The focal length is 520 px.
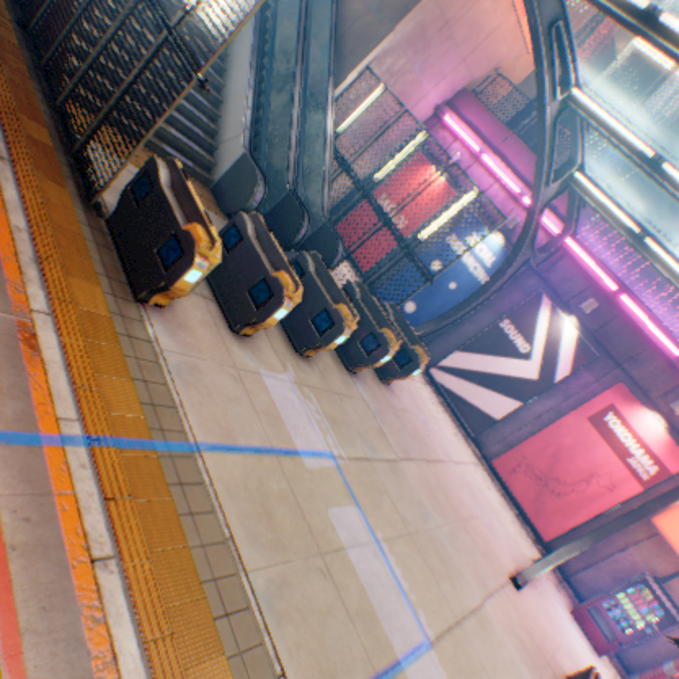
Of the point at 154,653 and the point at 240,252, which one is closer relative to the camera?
the point at 154,653

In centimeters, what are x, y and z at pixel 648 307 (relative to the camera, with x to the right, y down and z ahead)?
(863, -87, 1545)

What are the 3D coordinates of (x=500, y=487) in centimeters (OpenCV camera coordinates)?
(480, 449, 1613)

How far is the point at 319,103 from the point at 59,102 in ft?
31.9

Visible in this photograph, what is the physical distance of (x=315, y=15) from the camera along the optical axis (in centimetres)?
1769

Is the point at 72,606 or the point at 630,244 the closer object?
the point at 72,606

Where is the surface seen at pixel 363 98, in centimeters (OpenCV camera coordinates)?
(68, -762, 1687)

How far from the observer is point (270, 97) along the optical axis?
1513 centimetres

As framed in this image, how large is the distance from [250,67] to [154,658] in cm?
1298

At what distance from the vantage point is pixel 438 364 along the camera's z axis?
17.9m

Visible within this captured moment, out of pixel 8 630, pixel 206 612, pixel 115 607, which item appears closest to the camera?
pixel 8 630

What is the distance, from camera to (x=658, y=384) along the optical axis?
14.9 meters

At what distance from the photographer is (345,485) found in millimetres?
8387

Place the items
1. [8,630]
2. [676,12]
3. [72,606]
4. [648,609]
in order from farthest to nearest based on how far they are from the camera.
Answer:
[676,12], [648,609], [72,606], [8,630]

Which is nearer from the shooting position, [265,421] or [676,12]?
[265,421]

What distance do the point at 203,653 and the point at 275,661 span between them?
2.96 feet

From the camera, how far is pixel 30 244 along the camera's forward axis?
19.6 feet

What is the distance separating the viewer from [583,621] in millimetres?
13608

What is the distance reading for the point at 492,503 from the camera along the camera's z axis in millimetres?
14672

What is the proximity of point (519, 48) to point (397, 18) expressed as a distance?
18.7ft

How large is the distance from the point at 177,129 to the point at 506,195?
11219 mm

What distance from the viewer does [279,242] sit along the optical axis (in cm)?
1378

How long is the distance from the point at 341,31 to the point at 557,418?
14143mm
